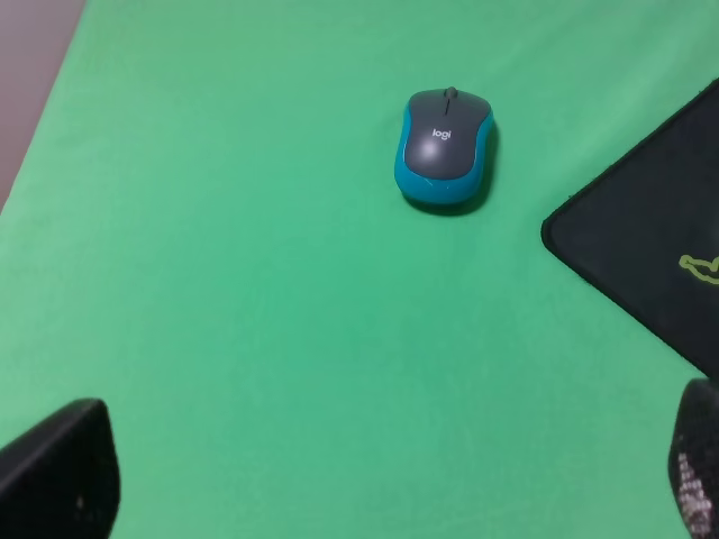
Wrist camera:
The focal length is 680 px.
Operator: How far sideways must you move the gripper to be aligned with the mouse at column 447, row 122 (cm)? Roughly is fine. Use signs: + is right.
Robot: 5
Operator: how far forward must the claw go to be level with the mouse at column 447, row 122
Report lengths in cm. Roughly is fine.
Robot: 32
